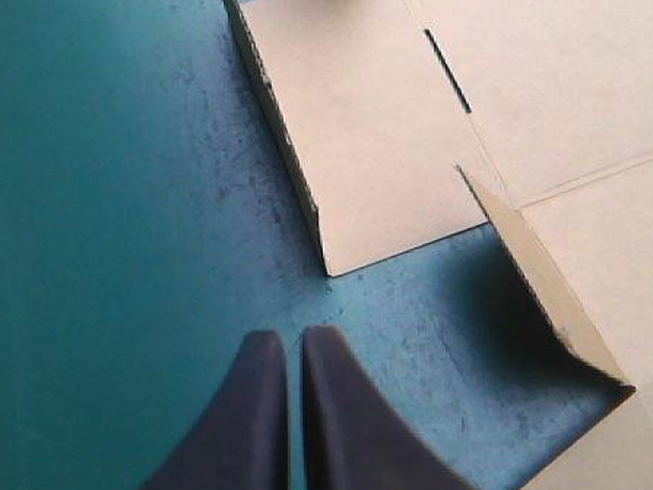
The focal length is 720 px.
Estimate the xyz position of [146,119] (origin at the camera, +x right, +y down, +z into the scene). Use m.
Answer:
(-0.103, -0.072, 0.407)

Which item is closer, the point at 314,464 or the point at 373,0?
the point at 314,464

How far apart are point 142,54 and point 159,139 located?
0.058 m

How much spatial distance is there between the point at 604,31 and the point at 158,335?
293 millimetres

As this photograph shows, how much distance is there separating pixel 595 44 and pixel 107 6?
28.6 cm

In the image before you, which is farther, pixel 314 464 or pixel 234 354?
pixel 234 354

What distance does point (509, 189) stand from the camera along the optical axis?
38.2 cm

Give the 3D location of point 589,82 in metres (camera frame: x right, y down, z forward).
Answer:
(0.142, -0.088, 0.398)

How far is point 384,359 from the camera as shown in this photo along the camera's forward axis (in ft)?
1.185

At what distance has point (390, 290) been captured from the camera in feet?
1.217

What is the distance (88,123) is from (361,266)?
179mm

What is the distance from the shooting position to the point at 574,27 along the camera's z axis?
40.9 cm

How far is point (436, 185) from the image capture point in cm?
38.6

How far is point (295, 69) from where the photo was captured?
16.15 inches

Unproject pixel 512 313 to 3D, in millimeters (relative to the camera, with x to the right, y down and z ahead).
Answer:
(90, 33, 365)

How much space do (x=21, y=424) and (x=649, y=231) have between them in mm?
326

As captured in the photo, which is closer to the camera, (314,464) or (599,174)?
(314,464)

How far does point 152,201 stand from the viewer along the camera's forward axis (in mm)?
392

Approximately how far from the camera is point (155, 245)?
1.261ft

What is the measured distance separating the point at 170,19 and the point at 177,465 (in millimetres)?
389

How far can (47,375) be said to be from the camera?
0.366 metres
